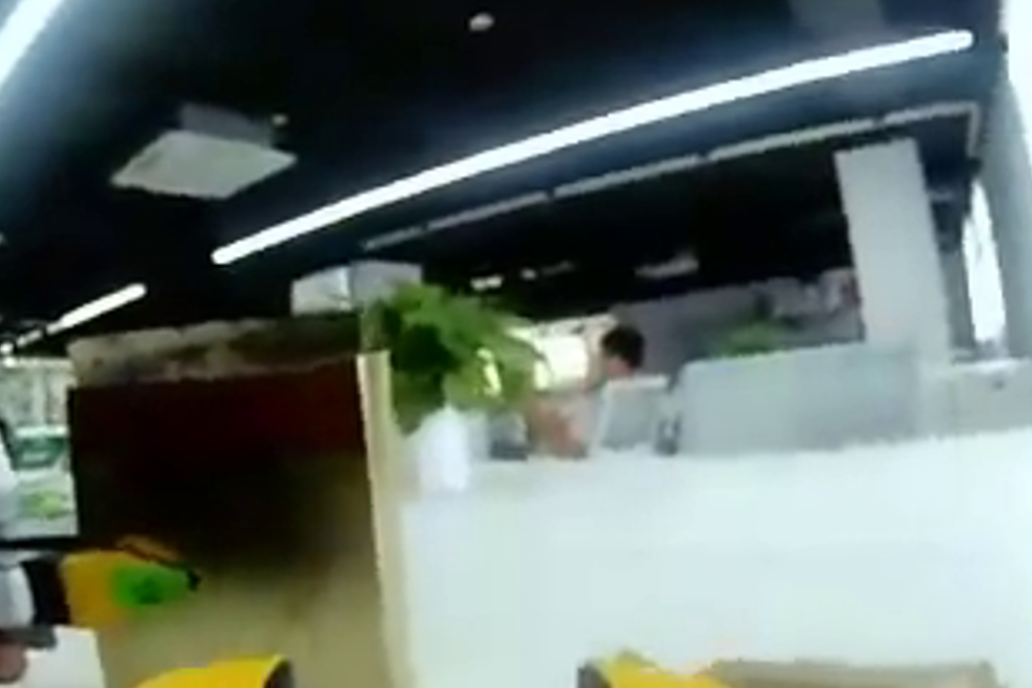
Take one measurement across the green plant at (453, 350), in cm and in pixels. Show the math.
Actual size ≈ 17.7 cm
Opposite edges: (438, 287), (467, 407)
Size in pixels = √((467 - 438)² + (407 - 287)²) = 123 px
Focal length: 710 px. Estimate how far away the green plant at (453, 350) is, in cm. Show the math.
Distance from the camera = focal length · actual size / size in pixels = 710 · 17.7 / 123 = 102.2 cm
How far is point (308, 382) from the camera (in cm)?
24.3
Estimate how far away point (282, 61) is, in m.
3.56
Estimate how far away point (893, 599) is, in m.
0.32
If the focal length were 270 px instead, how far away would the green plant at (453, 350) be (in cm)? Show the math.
Distance from the camera = focal length · actual size / size in pixels = 270 · 17.7 / 123 = 38.9 cm
